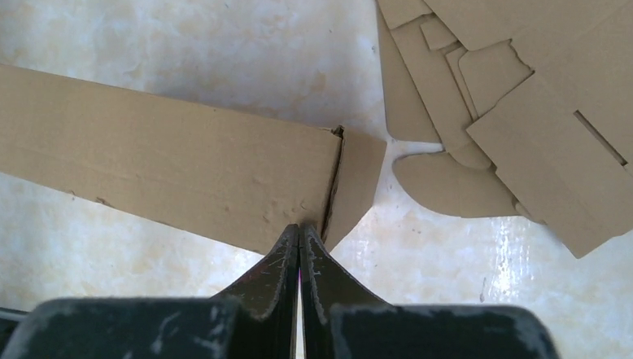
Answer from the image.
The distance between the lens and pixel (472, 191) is 0.29 m.
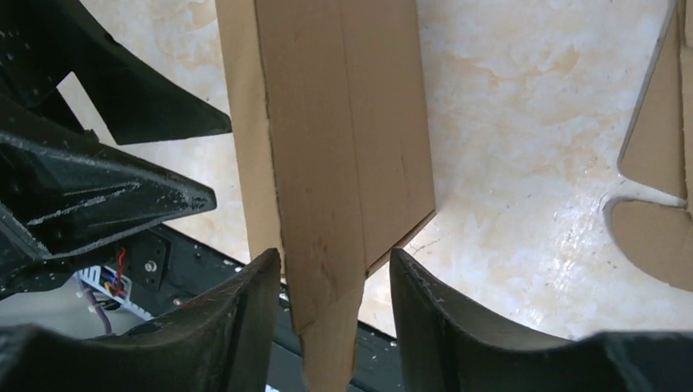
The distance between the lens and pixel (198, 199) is 0.18 m.
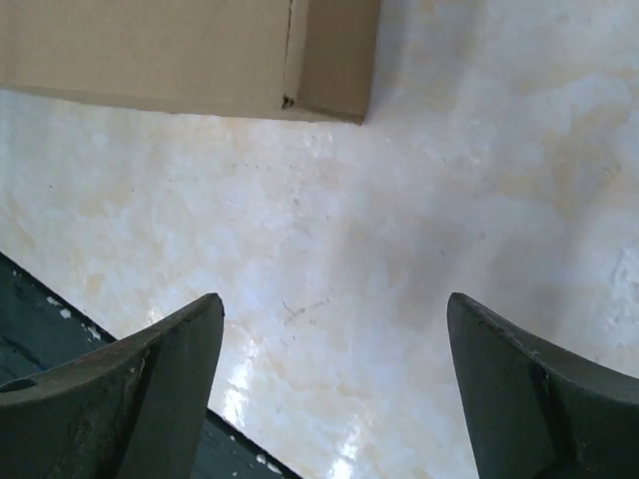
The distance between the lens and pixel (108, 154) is 0.28 m.
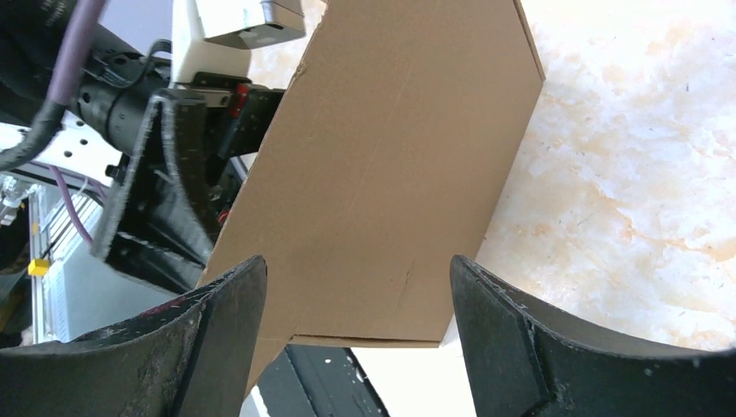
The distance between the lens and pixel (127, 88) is 0.21 m.
